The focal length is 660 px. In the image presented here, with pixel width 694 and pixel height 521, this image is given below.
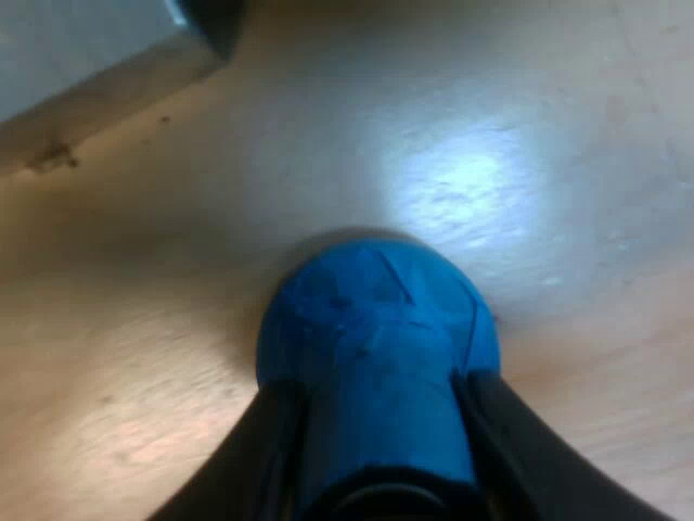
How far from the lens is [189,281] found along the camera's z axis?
5.37 inches

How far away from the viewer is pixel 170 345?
13.9cm

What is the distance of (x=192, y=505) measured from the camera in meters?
0.08

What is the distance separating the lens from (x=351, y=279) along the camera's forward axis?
125mm

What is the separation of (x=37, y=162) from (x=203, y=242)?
3.4cm

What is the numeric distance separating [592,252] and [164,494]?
0.354ft

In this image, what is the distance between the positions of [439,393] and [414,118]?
61 millimetres

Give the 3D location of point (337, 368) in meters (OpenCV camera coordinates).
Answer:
(-0.003, 0.014, 0.104)

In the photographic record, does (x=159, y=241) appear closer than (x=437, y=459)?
No

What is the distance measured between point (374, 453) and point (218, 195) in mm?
72

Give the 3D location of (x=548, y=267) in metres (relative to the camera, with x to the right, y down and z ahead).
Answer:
(0.042, -0.002, 0.143)

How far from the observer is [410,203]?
137 millimetres

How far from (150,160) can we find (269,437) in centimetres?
6.5

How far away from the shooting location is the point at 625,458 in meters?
0.15

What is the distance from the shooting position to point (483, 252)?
14.1cm

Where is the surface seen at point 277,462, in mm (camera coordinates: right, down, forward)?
(-11, 26, 91)

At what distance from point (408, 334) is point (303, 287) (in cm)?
2.7

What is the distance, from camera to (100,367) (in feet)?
0.46

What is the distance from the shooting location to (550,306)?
14.5cm

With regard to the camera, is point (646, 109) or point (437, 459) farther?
point (646, 109)

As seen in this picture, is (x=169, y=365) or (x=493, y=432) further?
(x=169, y=365)
